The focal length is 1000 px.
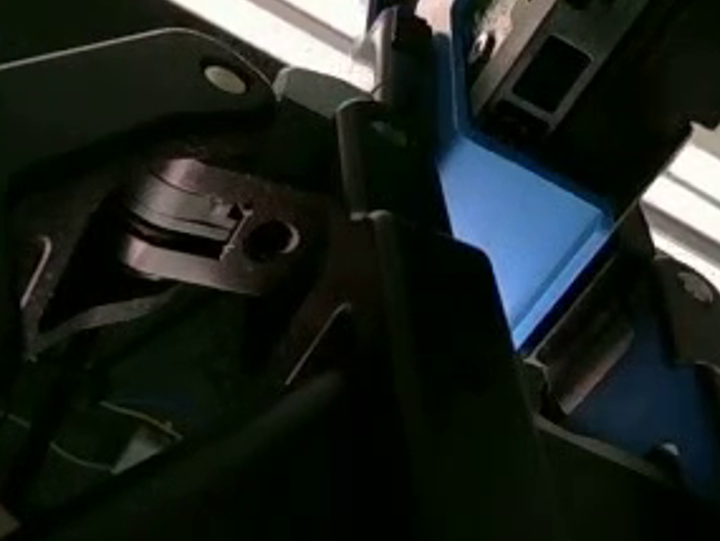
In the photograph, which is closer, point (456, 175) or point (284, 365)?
point (284, 365)

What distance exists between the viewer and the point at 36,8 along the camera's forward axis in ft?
4.032

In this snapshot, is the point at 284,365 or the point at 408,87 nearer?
the point at 284,365

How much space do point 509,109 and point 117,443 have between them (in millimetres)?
1523

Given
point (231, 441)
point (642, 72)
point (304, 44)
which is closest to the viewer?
point (231, 441)

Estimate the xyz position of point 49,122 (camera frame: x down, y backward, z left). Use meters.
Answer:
(-0.014, -0.092, 0.028)

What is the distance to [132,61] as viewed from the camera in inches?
4.10

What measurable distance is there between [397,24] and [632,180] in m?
0.047

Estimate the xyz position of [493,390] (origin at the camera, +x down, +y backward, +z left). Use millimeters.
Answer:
(10, -84, -11)

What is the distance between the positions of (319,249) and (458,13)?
0.200 feet

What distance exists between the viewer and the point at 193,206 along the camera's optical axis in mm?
106

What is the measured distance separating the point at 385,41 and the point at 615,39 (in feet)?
0.131

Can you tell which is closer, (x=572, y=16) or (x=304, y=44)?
(x=572, y=16)

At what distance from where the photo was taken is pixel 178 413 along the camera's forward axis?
1.537 meters

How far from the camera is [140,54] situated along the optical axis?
0.106 meters

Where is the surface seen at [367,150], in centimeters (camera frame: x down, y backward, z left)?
(-1.4, -11.2, -0.1)

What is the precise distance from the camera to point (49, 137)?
9.0 centimetres

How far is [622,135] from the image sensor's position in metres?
0.129

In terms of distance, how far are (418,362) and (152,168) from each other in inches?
1.44

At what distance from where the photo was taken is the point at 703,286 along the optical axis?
12.9 centimetres

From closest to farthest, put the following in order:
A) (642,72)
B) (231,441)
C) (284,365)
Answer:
1. (231,441)
2. (284,365)
3. (642,72)

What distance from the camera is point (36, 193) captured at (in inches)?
3.39
